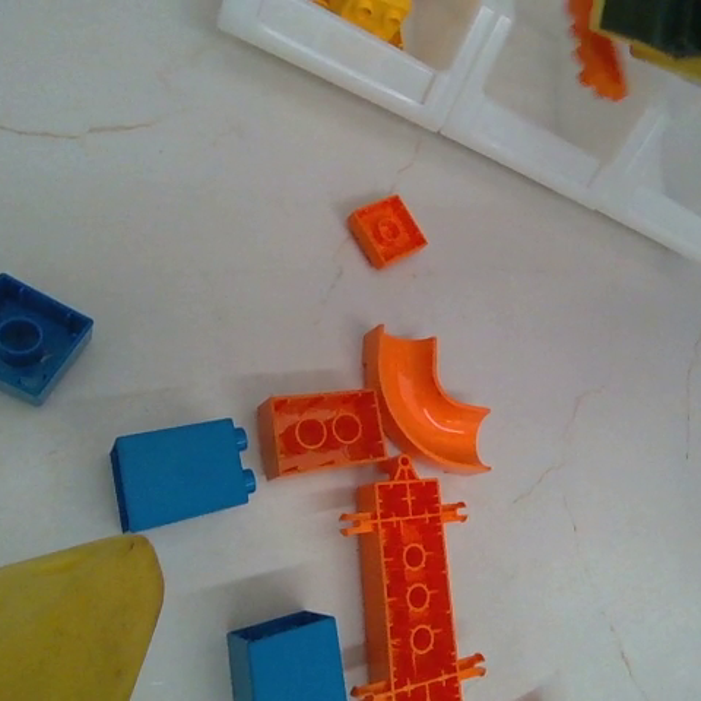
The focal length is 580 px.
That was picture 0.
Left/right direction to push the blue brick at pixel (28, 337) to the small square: right.
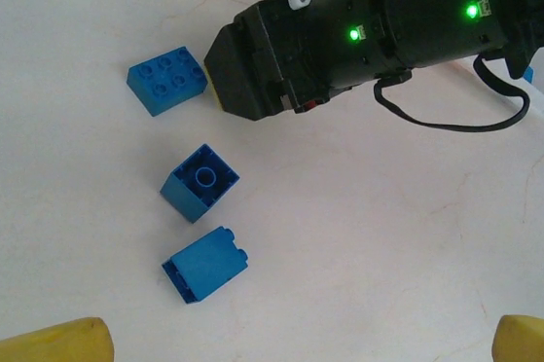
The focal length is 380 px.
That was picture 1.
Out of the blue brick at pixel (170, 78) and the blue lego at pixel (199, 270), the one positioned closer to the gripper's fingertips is the blue lego.
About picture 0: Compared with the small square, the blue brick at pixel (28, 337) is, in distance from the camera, closer.
